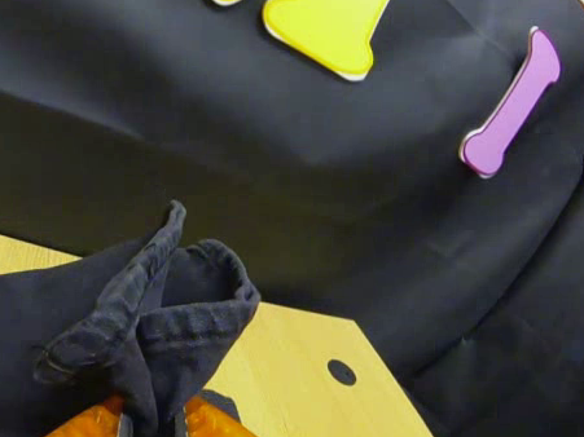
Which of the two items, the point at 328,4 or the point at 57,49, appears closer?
the point at 57,49

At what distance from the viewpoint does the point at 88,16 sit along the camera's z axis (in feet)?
0.974

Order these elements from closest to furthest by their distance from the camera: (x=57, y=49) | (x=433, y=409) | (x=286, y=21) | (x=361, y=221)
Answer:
(x=57, y=49), (x=286, y=21), (x=361, y=221), (x=433, y=409)

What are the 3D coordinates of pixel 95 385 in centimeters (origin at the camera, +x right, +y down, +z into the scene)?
(-6.0, 6.2, 11.1)

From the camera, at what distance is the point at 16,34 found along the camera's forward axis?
0.276m

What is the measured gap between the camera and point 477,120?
54.5 cm

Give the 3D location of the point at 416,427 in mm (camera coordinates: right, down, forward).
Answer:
(202, 326, 511)

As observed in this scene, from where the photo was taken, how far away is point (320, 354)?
0.543 m

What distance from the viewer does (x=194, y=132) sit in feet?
1.273

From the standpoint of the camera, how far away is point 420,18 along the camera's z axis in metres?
0.431

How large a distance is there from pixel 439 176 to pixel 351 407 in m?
0.370

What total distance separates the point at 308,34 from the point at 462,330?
0.819 meters

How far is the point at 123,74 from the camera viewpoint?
1.099ft

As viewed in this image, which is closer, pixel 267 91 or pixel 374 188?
pixel 267 91

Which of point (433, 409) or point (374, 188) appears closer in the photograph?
point (374, 188)

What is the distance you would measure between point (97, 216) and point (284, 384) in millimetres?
295

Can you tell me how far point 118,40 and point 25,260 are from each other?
26.3 cm

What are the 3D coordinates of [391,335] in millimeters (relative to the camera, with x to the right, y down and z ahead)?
(214, 259, 798)

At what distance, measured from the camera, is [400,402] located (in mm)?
550

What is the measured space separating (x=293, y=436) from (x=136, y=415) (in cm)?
31.5

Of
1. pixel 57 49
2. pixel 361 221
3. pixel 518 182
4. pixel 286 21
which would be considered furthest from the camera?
pixel 518 182

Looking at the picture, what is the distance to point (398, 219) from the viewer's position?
593 mm

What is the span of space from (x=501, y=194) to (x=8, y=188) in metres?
0.752
